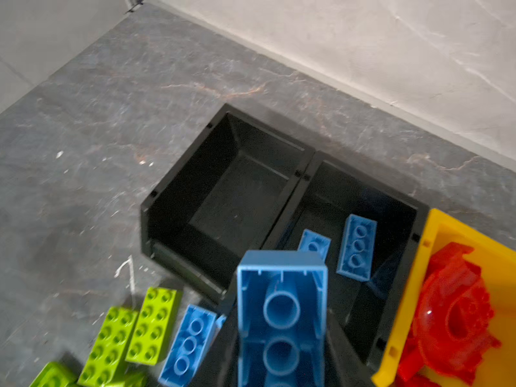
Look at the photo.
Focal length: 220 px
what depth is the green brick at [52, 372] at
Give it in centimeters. 21.8
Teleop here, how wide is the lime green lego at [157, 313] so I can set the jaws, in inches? 1.4
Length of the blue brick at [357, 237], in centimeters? 6.7
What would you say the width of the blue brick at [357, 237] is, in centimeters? 3.6
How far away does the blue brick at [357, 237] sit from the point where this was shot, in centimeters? 24.8
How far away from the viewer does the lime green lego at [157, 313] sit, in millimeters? 225
